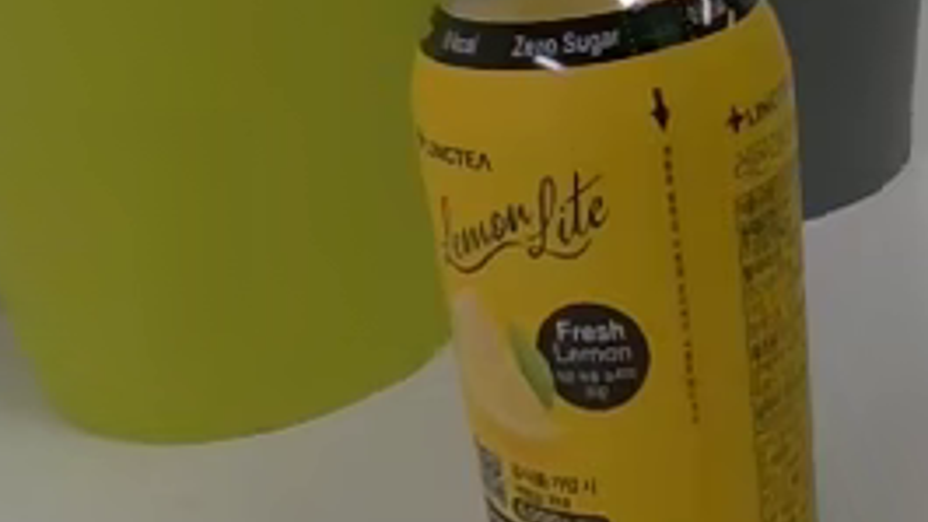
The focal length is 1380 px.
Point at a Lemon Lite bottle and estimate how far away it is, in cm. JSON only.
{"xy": [607, 145], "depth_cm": 20.2}
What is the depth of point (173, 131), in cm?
38.8
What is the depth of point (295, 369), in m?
0.437
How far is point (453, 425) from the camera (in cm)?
43.2
